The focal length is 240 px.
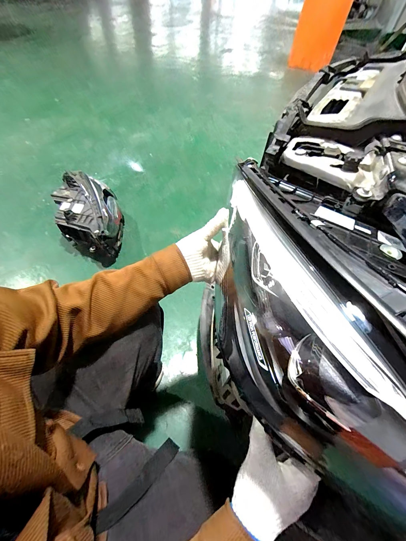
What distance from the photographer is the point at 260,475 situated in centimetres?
30.5

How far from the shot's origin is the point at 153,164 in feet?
5.644

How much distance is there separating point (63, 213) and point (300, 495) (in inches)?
47.97

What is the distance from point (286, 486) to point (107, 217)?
3.836 ft

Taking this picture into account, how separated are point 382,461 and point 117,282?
1.295 ft

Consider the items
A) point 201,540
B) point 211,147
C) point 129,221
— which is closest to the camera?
point 201,540

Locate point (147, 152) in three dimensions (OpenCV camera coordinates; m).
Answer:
(-0.417, -0.881, 1.791)

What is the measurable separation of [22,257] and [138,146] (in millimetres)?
1172

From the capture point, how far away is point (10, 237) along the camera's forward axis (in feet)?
4.158

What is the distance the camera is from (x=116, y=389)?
0.462 meters

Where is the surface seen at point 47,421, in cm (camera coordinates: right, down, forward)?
(-25.1, 24.3, 38.6)

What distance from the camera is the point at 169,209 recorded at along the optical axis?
4.814ft

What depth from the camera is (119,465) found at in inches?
16.65

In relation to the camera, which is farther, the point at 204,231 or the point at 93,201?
the point at 93,201

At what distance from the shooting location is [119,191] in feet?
5.008

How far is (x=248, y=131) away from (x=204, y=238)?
2.114 m

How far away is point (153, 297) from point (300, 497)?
344mm

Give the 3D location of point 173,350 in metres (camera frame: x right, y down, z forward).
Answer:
(-0.115, 0.309, 0.922)

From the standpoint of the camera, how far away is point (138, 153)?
5.844 feet

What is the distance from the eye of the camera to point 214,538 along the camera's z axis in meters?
0.296

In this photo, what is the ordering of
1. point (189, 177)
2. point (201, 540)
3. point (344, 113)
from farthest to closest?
point (189, 177)
point (344, 113)
point (201, 540)

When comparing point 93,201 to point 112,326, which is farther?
point 93,201

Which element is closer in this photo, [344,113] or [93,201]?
[344,113]
